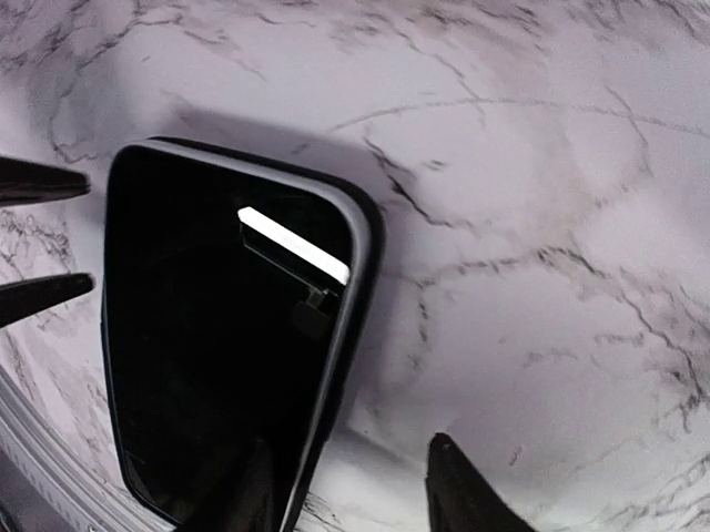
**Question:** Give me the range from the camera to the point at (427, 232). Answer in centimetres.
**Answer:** The camera is separated from the point at (427, 232) by 8.7 cm.

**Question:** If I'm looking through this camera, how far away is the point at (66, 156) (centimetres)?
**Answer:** Relative to the camera, the point at (66, 156) sits at a depth of 11.3 cm.

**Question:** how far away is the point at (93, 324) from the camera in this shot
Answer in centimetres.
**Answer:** The point at (93, 324) appears at a camera distance of 12.4 cm.

